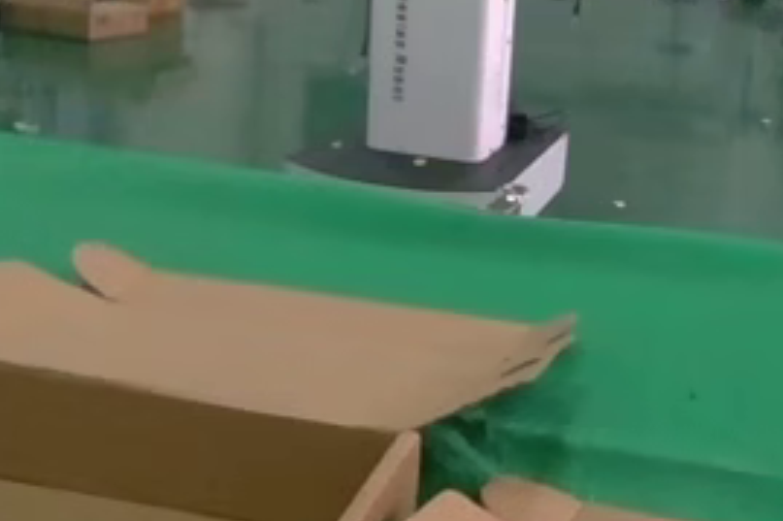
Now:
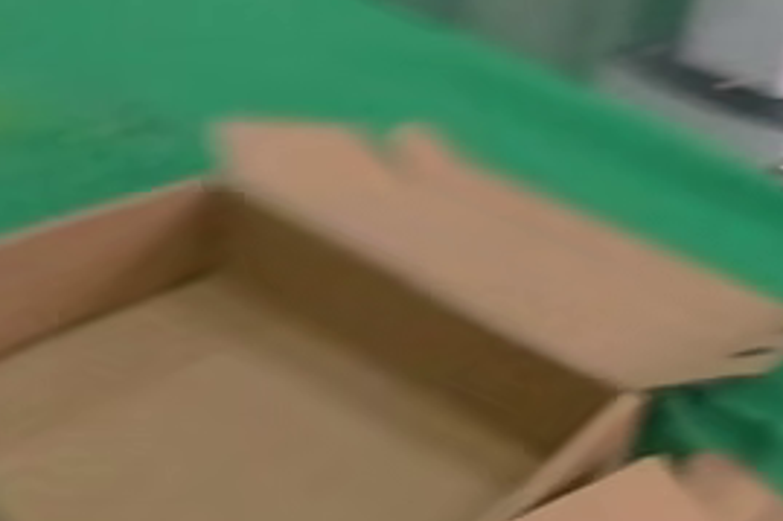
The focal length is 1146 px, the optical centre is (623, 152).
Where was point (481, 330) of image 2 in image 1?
[228, 415]
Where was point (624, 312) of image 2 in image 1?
[377, 369]
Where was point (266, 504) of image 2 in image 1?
out of view
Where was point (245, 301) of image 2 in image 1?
out of view
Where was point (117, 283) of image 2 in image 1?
out of view
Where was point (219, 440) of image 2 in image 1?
out of view
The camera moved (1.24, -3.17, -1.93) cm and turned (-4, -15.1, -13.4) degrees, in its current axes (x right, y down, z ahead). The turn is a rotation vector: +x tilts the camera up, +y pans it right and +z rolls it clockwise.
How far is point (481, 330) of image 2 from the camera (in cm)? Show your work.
Match in image 1: (228, 415)
Lens distortion: small
Corrected for the turn = (228, 415) rotated by (4, 15.1, 13.4) degrees = (508, 262)
Disparity in y = 262 − 330 = -68 px
Pixels from centre = 262 − 152 = 110 px
Depth = (focal length × move down − pixels from centre × move ahead) / disparity = (1146 × (-3.17) − 110 × (-1.93)) / (-68) = (-3632.82 − (-212.3)) / (-68) = -3420.52 / (-68) = 50.3 cm
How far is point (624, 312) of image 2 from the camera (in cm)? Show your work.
Match in image 1: (377, 369)
Lens distortion: small
Corrected for the turn = (377, 369) rotated by (4, 15.1, 13.4) degrees = (648, 257)
Disparity in y = 257 − 312 = -55 px
Pixels from centre = 257 − 152 = 105 px
Depth = (focal length × move down − pixels from centre × move ahead) / disparity = (1146 × (-3.17) − 105 × (-1.93)) / (-55) = (-3632.82 − (-202.65)) / (-55) = -3430.17 / (-55) = 62.4 cm
